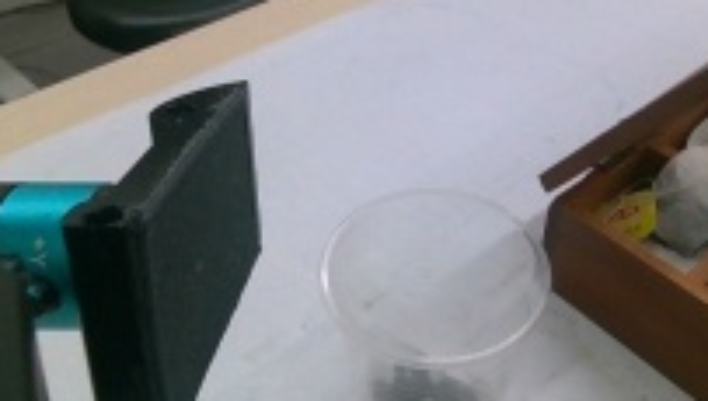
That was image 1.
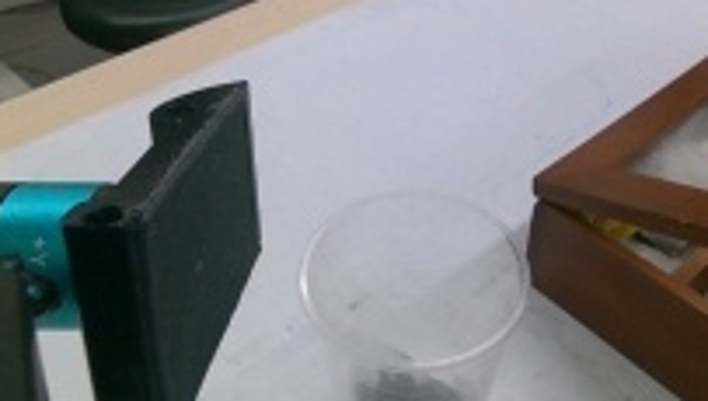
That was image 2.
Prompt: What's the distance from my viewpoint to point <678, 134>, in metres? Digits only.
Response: 0.337

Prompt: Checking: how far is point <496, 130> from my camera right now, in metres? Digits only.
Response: 0.432

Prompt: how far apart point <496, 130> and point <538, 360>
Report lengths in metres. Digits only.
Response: 0.156

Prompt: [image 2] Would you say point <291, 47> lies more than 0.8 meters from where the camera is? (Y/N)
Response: N

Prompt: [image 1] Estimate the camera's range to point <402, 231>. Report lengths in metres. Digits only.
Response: 0.261

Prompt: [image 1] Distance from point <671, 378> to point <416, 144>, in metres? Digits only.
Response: 0.184

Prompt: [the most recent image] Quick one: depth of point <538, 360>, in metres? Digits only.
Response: 0.319

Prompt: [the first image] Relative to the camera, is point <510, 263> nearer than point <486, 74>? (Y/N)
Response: Y

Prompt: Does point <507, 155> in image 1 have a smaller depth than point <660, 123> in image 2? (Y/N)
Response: N

